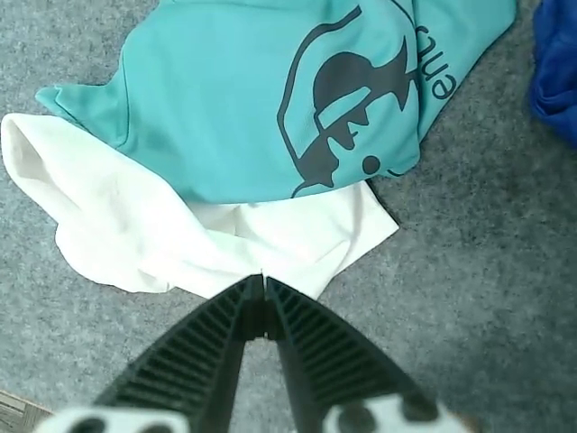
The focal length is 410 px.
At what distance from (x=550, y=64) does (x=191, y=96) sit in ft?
0.62

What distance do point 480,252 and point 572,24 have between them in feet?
0.42

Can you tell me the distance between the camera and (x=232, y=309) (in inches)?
4.47

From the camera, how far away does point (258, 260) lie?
21.7 cm

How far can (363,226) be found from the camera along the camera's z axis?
9.27 inches

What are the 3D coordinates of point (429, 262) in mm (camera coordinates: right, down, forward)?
(84, 26, 239)

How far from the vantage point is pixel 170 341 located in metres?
0.10

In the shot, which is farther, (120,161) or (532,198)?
(532,198)

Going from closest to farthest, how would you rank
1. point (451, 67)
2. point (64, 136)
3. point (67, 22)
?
point (64, 136) → point (451, 67) → point (67, 22)

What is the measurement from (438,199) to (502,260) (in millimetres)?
49

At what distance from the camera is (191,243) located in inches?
8.35

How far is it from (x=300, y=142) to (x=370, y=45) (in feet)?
0.19

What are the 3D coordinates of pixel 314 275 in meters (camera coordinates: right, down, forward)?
(0.015, 0.031, 0.218)

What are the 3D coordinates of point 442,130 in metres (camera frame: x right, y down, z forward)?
(0.089, -0.051, 0.235)

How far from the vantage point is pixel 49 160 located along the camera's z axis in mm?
184

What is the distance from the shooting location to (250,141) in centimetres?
21.6

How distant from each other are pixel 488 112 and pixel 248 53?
13.7 cm

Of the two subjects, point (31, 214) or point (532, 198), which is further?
point (31, 214)

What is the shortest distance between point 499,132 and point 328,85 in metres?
0.10

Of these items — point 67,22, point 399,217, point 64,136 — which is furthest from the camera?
point 67,22

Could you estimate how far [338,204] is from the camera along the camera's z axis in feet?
0.74

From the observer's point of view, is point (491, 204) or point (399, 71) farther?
point (491, 204)

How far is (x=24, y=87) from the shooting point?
27.6 centimetres
